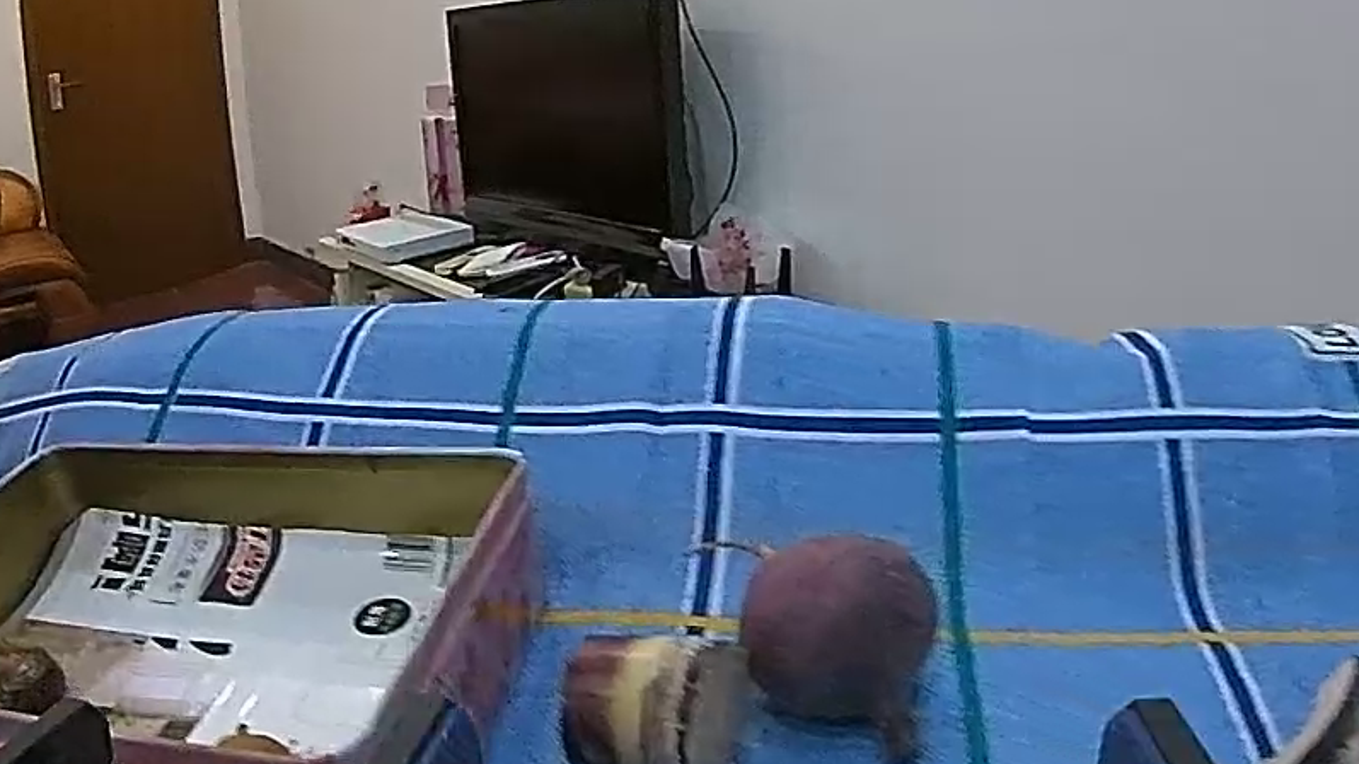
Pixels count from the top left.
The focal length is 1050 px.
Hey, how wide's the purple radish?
0.046 metres.
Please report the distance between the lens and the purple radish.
0.251 metres.
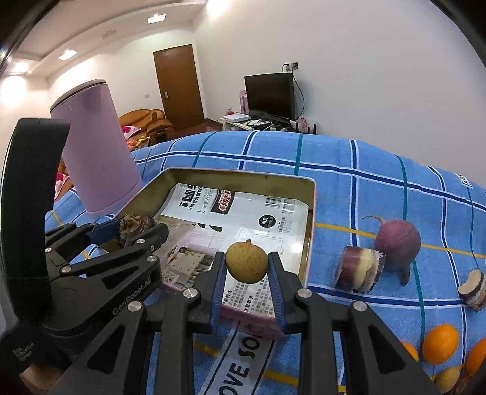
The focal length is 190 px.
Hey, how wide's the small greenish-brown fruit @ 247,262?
0.028 metres.
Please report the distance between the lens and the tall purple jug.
0.230 metres.
